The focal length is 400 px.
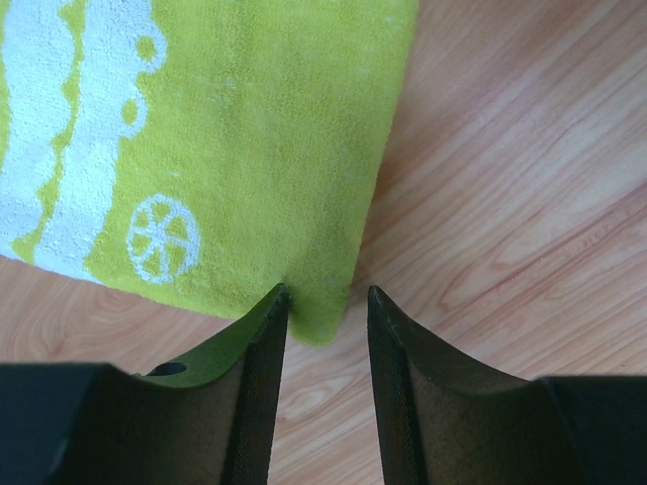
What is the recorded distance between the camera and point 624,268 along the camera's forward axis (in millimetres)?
130

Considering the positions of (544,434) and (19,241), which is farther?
(19,241)

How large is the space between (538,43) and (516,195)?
0.05 meters

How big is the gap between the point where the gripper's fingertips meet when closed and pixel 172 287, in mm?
59

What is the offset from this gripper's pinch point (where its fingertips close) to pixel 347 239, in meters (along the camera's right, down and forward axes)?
(0.007, -0.022, -0.009)

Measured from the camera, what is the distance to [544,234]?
132mm

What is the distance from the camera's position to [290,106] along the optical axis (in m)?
0.13

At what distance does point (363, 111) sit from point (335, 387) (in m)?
0.11

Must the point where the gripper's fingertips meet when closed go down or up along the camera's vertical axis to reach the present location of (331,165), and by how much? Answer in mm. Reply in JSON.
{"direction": "up", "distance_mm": 47}

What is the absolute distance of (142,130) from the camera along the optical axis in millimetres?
135

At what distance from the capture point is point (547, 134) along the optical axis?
123 mm

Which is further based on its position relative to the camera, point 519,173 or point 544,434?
point 519,173

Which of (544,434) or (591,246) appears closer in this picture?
(544,434)

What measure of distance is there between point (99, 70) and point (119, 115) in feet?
0.05

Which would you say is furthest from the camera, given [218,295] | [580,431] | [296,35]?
[218,295]

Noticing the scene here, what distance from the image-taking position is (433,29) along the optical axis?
12.0 centimetres

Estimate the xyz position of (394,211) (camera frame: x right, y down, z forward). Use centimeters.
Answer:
(2.3, -1.2, 14.0)

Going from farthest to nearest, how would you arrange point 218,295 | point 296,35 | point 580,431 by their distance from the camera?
point 218,295, point 296,35, point 580,431

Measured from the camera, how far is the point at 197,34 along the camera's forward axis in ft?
0.41

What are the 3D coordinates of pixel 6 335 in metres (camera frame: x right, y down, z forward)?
(-0.165, 0.046, 0.198)

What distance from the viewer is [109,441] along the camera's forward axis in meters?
0.04

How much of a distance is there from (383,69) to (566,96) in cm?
5.6

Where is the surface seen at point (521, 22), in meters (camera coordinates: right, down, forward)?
(0.056, -0.066, 0.115)

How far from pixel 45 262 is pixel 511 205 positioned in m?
0.17

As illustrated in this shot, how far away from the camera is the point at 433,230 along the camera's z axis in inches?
5.49

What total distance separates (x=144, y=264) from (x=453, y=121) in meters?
0.12

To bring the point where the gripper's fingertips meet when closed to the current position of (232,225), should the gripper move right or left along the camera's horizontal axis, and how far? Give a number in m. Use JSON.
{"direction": "left", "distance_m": 0.034}
